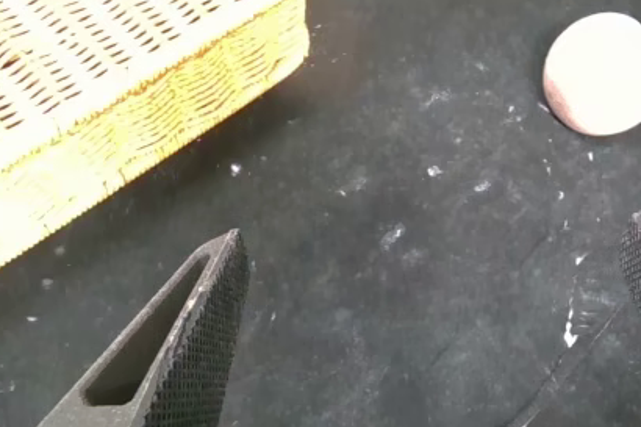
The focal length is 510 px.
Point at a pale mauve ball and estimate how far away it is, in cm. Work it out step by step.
Location: (610, 64)
Edges: (608, 13), (608, 135)
Size in the image = 135 - 13 = 122 px
True size ~ 7.0 cm
Depth = focal length * true size / size in the image = 510 * 7.0 / 122 = 29.3 cm
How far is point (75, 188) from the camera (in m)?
0.228
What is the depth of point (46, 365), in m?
0.225
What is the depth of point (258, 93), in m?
0.276
